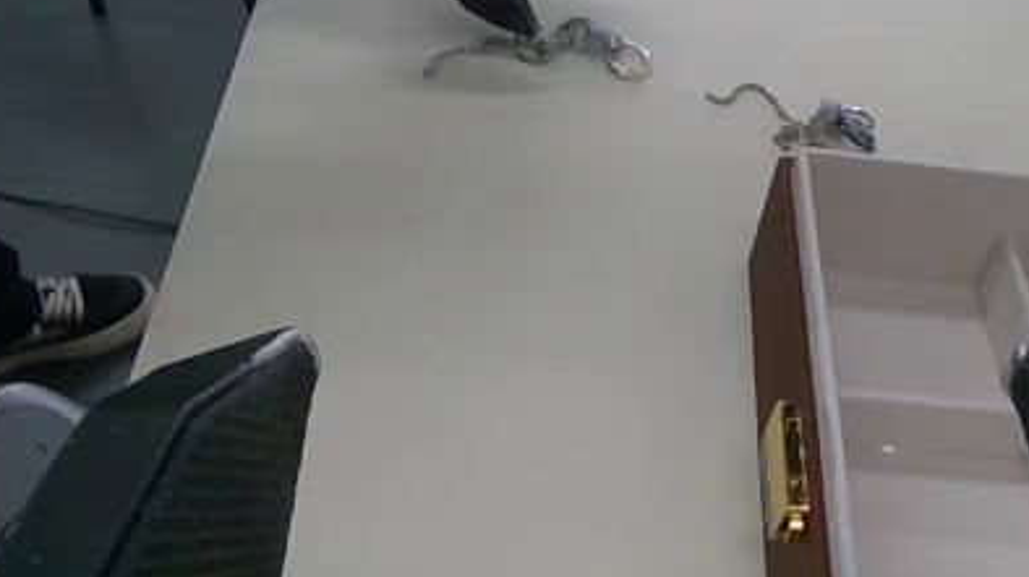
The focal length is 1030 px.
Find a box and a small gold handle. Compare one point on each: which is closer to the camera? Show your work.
Box: pixel (884, 411), depth ≈ 30.1 cm
Small gold handle: pixel (784, 434), depth ≈ 26.6 cm
Depths: 26.6 < 30.1
Closer: small gold handle
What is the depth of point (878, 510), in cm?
29.9
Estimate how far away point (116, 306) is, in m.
1.26
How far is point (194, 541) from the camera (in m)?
0.07
